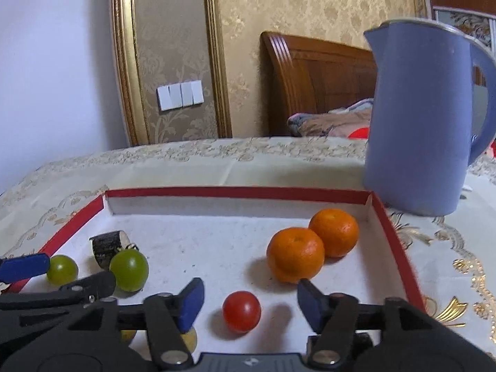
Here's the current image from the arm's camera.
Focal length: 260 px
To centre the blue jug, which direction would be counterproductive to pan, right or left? left
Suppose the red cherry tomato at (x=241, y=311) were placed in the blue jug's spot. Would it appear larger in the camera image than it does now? no
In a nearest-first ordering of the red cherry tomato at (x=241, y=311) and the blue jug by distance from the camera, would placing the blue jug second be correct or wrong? correct
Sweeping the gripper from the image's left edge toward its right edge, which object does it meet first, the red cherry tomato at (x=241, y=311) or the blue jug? the red cherry tomato
